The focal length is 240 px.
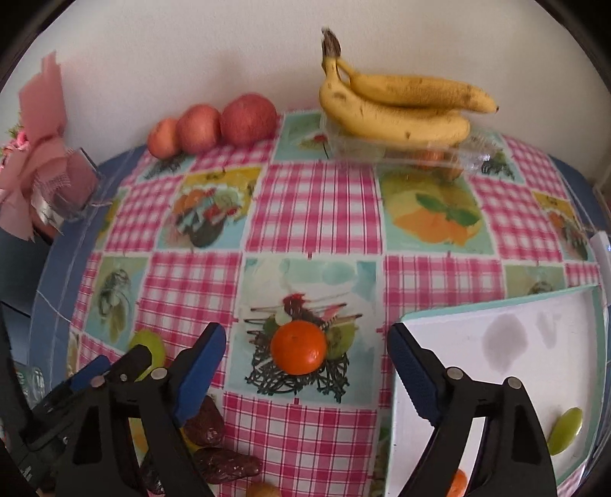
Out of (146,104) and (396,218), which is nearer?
(396,218)

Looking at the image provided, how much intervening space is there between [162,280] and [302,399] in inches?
7.18

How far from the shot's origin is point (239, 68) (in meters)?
0.25

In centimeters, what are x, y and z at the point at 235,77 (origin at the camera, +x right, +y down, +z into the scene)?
(-10.7, -28.6, 26.8)

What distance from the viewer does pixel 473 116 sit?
24.9 cm

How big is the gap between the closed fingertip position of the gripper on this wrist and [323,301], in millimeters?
59

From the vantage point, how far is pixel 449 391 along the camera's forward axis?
2.39 inches

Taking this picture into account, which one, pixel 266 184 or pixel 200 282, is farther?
pixel 266 184

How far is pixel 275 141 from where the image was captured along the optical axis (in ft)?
0.95

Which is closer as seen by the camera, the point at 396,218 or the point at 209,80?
the point at 396,218

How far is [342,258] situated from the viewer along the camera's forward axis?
0.20 m

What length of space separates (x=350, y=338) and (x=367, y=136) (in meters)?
0.17

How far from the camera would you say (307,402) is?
6.13 inches

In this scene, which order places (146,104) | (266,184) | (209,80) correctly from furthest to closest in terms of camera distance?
1. (146,104)
2. (209,80)
3. (266,184)

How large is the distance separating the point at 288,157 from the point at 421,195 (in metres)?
0.16

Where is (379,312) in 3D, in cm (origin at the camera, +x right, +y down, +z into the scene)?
(5.9, 3.9, 17.6)

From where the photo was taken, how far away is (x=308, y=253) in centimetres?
20.3

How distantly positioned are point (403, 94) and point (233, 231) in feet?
0.74

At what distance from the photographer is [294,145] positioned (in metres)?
0.28

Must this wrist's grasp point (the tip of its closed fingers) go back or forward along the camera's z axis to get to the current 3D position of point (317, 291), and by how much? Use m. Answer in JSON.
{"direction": "forward", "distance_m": 0.061}

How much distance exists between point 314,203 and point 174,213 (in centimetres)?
17.0

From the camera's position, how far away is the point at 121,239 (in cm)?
25.6

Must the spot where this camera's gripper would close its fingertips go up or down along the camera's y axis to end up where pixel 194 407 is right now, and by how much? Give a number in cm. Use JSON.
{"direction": "down", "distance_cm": 1.9}

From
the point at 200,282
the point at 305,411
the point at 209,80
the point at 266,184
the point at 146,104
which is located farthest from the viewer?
the point at 146,104

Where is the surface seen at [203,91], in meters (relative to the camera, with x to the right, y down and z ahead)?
(-0.168, -0.285, 0.286)

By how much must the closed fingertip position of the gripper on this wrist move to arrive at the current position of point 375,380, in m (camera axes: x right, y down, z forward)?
(0.053, 0.052, 0.026)

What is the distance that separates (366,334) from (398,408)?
0.07 m
